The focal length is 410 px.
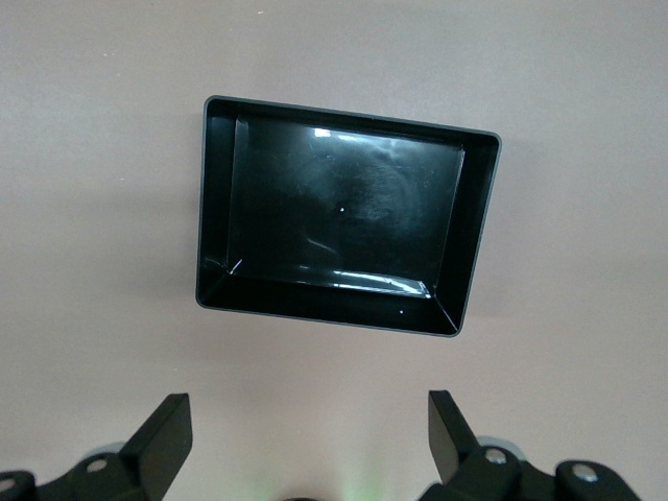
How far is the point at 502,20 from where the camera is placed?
1.589 feet

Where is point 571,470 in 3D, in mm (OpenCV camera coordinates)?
(57, 53, 97)

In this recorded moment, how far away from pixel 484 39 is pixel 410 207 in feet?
0.732

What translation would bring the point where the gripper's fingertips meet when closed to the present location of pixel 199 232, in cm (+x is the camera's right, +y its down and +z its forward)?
(-14.5, -8.2, 29.5)

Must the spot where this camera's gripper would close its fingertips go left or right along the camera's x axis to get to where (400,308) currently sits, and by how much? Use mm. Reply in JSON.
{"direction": "right", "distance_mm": 95}

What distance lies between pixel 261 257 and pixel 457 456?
47.9cm

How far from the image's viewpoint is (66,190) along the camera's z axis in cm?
54.7

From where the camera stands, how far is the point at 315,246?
22.18 inches

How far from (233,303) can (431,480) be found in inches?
17.89

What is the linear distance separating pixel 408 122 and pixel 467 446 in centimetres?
36.9

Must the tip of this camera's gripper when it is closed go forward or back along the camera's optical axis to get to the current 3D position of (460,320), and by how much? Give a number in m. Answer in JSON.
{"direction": "forward", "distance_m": 0.315}

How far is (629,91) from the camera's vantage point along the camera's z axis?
0.502m

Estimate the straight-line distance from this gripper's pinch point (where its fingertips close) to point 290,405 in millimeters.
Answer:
500

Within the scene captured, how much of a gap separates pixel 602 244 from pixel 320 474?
0.554m

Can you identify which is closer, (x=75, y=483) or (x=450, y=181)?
(x=75, y=483)

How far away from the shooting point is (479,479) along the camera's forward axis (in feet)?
0.311

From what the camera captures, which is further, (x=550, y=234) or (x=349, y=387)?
(x=349, y=387)

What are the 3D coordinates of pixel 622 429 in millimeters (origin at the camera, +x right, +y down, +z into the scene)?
(448, 278, 626)

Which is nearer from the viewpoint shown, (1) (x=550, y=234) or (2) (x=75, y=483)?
(2) (x=75, y=483)

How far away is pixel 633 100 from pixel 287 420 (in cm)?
65.4

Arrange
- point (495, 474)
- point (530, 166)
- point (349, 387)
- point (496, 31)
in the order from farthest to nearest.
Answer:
1. point (349, 387)
2. point (530, 166)
3. point (496, 31)
4. point (495, 474)

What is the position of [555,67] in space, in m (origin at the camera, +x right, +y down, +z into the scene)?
(0.272, -0.230, 0.497)

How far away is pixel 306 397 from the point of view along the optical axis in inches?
24.51

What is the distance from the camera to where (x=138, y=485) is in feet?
0.320

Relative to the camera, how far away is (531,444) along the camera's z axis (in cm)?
63.6

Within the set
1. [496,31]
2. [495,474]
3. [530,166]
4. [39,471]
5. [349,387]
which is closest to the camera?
[495,474]

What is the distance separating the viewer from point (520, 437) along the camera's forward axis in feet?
2.080
